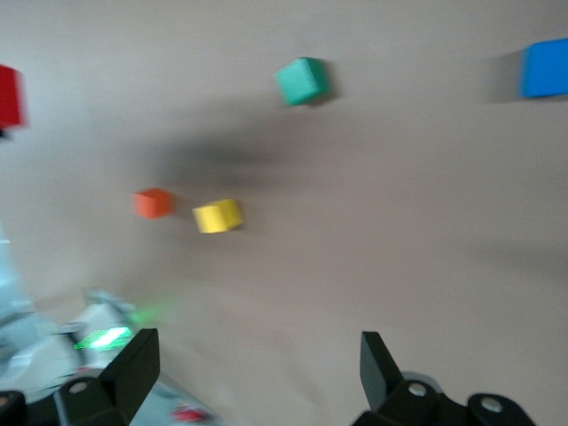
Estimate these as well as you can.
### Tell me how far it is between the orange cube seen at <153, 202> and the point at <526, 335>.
68.4 centimeters

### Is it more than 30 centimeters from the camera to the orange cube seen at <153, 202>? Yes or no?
yes

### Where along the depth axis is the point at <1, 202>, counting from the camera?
126.0 centimeters

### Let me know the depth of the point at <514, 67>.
38.3 centimeters

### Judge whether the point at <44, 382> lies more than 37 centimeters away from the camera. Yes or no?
yes

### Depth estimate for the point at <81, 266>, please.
109.2 centimeters

